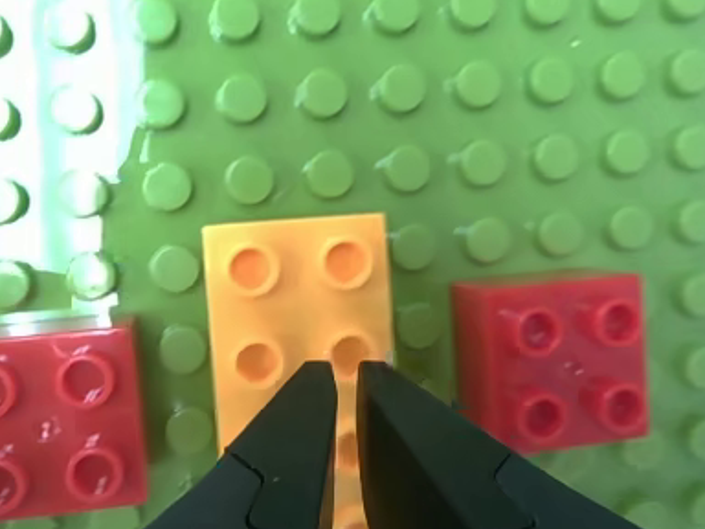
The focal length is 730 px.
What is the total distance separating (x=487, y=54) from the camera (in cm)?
15.3

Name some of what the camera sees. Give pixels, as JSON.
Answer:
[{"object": "yellow brick", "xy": [300, 353]}]

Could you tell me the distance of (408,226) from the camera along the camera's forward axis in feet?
0.494

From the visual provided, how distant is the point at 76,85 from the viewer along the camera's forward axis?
0.135 meters

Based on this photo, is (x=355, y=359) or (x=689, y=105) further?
(x=689, y=105)

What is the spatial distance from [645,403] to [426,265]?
0.049 meters

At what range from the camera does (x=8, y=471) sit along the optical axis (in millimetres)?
119

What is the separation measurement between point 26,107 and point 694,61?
0.139 meters

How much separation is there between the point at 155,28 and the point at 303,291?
2.34 inches

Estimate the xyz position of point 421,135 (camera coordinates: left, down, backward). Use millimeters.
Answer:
(-14, -27, -151)

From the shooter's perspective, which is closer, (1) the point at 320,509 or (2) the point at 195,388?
(1) the point at 320,509

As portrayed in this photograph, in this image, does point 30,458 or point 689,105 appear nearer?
point 30,458

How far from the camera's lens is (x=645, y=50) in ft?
0.527

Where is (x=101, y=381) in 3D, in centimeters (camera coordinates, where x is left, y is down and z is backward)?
(4.4, 2.0, -12.3)

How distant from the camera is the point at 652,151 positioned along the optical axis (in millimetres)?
163

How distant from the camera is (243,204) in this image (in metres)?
0.144

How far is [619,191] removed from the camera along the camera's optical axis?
16.2 cm

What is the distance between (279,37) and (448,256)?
0.057m
